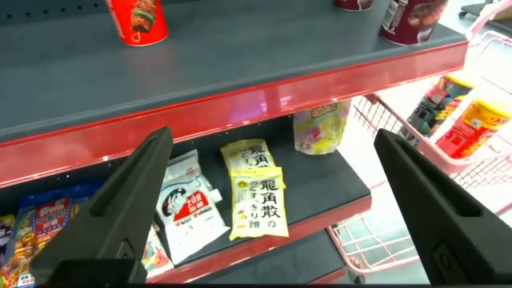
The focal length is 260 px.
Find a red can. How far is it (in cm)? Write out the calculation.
Location: (138, 14)
Endpoints: (114, 23), (165, 23)
Apparent size = 165 - 114 = 51 px
True size ≈ 6.5 cm
Distance from the camera = focal length * true size / apparent size = 260 * 6.5 / 51 = 33.1 cm
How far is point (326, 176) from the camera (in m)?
0.720
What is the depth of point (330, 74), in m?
0.318
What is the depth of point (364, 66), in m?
0.330
